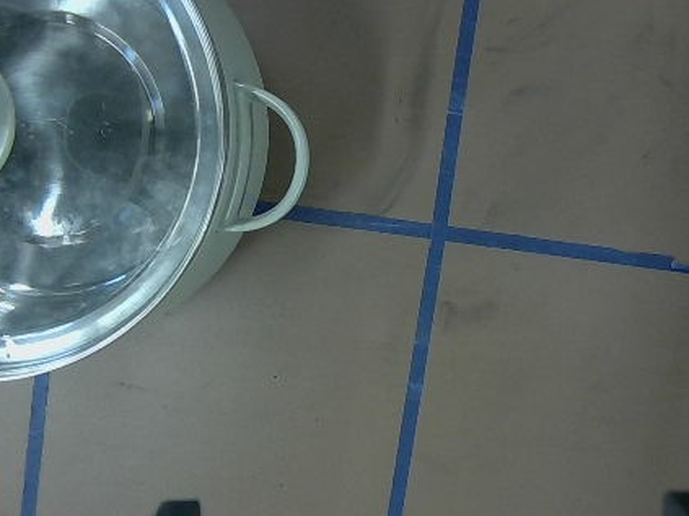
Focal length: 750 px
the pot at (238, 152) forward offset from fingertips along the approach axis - 20.7 cm
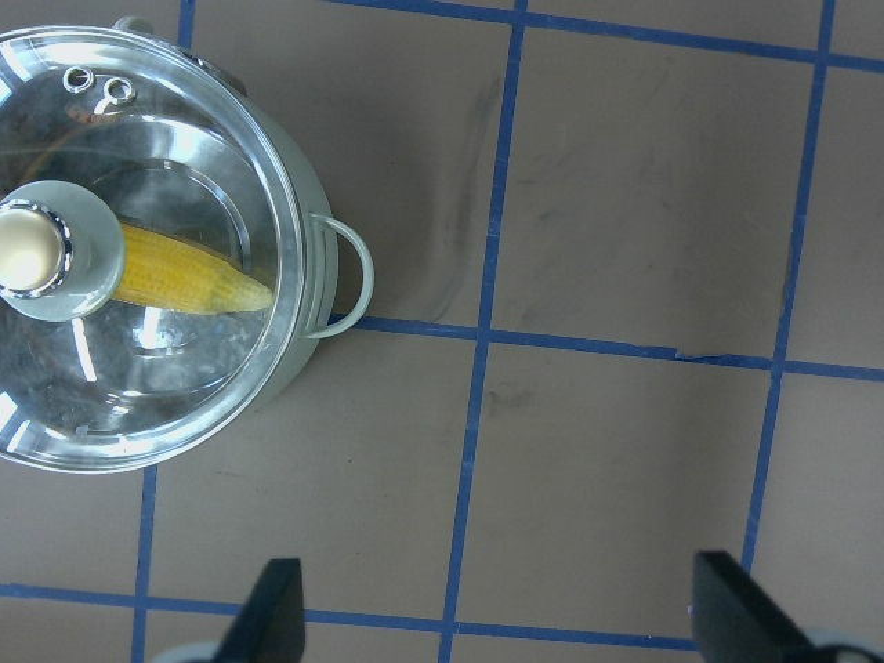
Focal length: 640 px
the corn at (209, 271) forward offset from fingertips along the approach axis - 24.6 cm
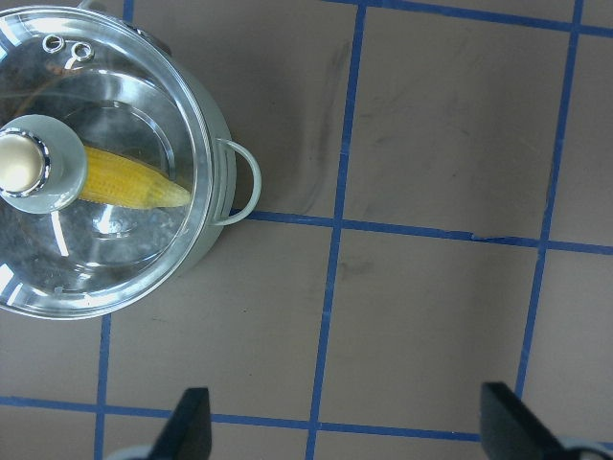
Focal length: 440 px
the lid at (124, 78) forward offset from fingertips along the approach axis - 24.5 cm
